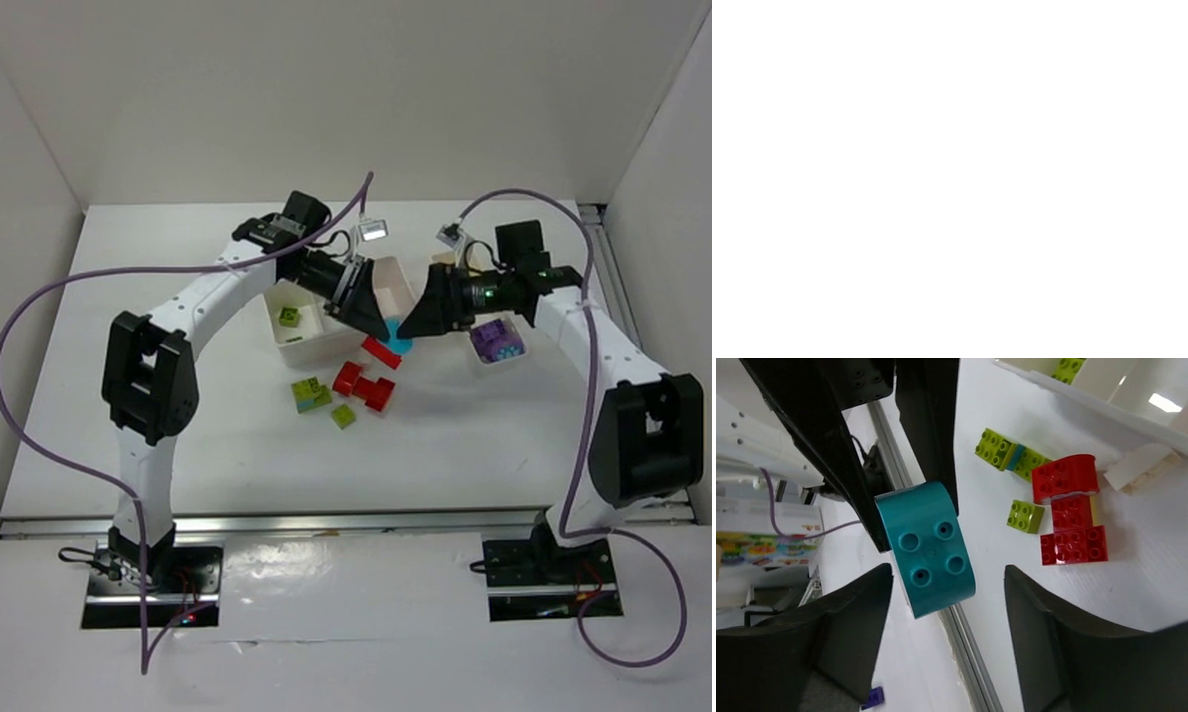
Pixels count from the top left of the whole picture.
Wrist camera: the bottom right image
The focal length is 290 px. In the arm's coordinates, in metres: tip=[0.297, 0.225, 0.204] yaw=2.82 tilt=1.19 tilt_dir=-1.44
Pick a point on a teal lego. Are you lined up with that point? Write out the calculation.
Teal lego: at (926, 548)
Where the gripper would land if lowered vertically: (1098, 569)
Offset right in the image ≈ 0.012 m (as if seen from straight overhead; perspective puts the point's pixel left of the landing spot)
Offset up in the image ≈ 0.009 m
Image right, in the arm's axes = (cos(yaw), sin(yaw)) = (cos(2.82), sin(2.82)) = (-0.949, 0.316)
Image up, in the arm's axes = (-sin(yaw), cos(yaw)) = (-0.316, -0.949)
Move = offset right × image right + offset up × image up = 0.012 × (-0.949, 0.316) + 0.009 × (-0.316, -0.949) = (-0.014, -0.005) m
Target = tip + move = (0.297, 0.225) + (-0.014, -0.005) = (0.283, 0.220) m
Distance to move = √((-0.014)² + (-0.005)²) = 0.015 m
Lined up (within 0.02 m)? 0.015 < 0.02, so yes
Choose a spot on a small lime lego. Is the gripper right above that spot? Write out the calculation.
Small lime lego: at (1025, 514)
Where the gripper would land if lowered vertically: (1098, 569)
Offset right in the image ≈ -0.067 m
Offset up in the image ≈ 0.060 m
Image right, in the arm's axes = (cos(yaw), sin(yaw)) = (cos(2.82), sin(2.82)) = (-0.949, 0.316)
Image up, in the arm's axes = (-sin(yaw), cos(yaw)) = (-0.316, -0.949)
Move = offset right × image right + offset up × image up = -0.067 × (-0.949, 0.316) + 0.060 × (-0.316, -0.949) = (0.045, -0.078) m
Target = tip + move = (0.297, 0.225) + (0.045, -0.078) = (0.342, 0.147) m
Distance to move = √(0.045² + (-0.078)²) = 0.090 m
Lined up (within 0.02 m)? 0.090 ≥ 0.02, so no
